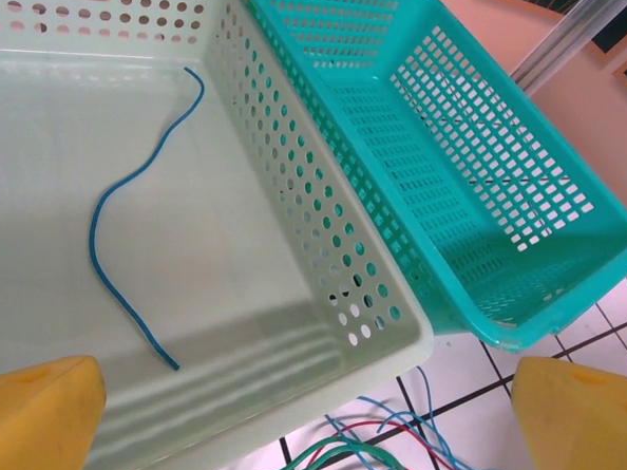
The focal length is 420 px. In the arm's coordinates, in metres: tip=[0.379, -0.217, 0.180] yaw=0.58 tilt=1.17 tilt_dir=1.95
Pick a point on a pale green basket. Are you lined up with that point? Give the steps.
Pale green basket: pixel (315, 233)
Going straight down, the gripper lands at: (209, 443)
Error right in the picture ≈ 0.066 m
Error up in the picture ≈ 0.146 m
Picture right, in the arm's axes = (cos(yaw), sin(yaw)) = (cos(0.58), sin(0.58)) = (0.836, 0.548)
Picture up, in the arm's axes = (-sin(yaw), cos(yaw)) = (-0.548, 0.836)
Move = error right × picture right + error up × picture up = 0.066 × (0.836, 0.548) + 0.146 × (-0.548, 0.836) = (-0.025, 0.158) m
New position = tip + move = (0.379, -0.217) + (-0.025, 0.158) = (0.354, -0.059) m
Distance to move = √((-0.025)² + 0.158²) = 0.160 m
Lined up (within 0.02 m)? 0.160 ≥ 0.02, so no
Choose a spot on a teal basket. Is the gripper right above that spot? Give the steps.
Teal basket: pixel (473, 170)
Going straight down, the gripper lands at: (209, 443)
Error right in the picture ≈ 0.256 m
Error up in the picture ≈ 0.290 m
Picture right, in the arm's axes = (cos(yaw), sin(yaw)) = (cos(0.58), sin(0.58)) = (0.836, 0.548)
Picture up, in the arm's axes = (-sin(yaw), cos(yaw)) = (-0.548, 0.836)
Move = error right × picture right + error up × picture up = 0.256 × (0.836, 0.548) + 0.290 × (-0.548, 0.836) = (0.055, 0.383) m
New position = tip + move = (0.379, -0.217) + (0.055, 0.383) = (0.434, 0.166) m
Distance to move = √(0.055² + 0.383²) = 0.387 m
Lined up (within 0.02 m)? 0.387 ≥ 0.02, so no
